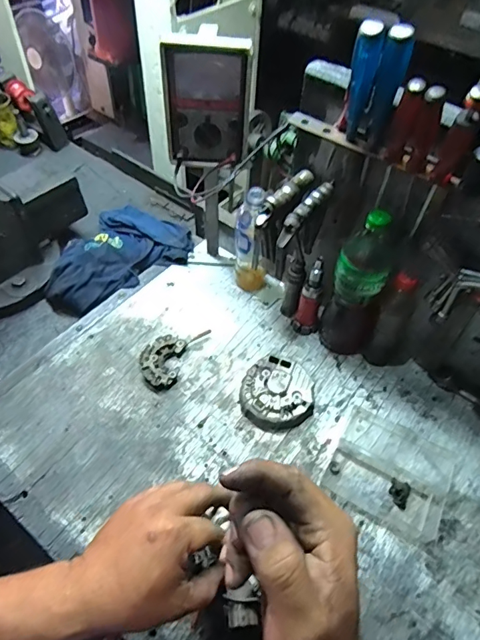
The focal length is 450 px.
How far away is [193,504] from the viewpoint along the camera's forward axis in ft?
1.353

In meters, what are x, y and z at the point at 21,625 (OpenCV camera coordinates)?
(-0.163, 0.228, 0.339)

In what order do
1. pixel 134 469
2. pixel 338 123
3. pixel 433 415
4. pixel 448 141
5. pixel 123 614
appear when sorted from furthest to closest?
pixel 433 415
pixel 134 469
pixel 338 123
pixel 448 141
pixel 123 614

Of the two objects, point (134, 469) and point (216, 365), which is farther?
point (216, 365)

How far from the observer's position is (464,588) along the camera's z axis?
1.872 feet

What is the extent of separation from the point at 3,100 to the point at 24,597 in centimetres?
117.6

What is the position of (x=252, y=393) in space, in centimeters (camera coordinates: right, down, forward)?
(1.9, 11.3, 70.4)

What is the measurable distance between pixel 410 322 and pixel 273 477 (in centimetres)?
49.4

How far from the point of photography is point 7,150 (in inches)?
47.18

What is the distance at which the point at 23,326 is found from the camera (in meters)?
0.841

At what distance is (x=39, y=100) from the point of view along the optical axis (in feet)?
3.584

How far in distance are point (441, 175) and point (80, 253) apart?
65.8cm

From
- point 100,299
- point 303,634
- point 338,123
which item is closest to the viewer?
point 303,634

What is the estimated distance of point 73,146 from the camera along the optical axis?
4.065 feet

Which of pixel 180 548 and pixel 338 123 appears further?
pixel 338 123

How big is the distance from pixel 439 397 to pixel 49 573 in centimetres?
61.2

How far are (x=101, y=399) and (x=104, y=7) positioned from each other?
1.070m

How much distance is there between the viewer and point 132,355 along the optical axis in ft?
2.541

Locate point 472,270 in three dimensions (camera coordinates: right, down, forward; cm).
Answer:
(29.7, -6.3, 58.0)

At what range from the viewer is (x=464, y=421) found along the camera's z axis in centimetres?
71.6

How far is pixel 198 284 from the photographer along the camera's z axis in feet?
2.906

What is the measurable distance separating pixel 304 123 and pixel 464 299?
33.0 centimetres

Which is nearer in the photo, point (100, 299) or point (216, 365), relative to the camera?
point (216, 365)
